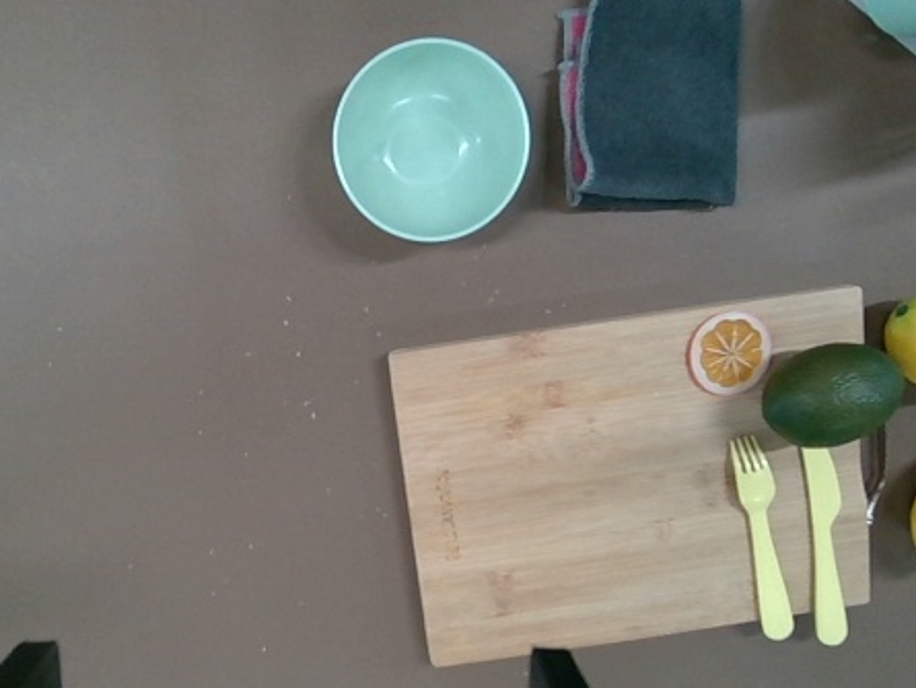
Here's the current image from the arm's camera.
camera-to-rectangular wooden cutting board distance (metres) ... 0.571
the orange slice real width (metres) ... 0.057
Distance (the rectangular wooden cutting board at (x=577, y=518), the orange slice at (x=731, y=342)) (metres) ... 0.161
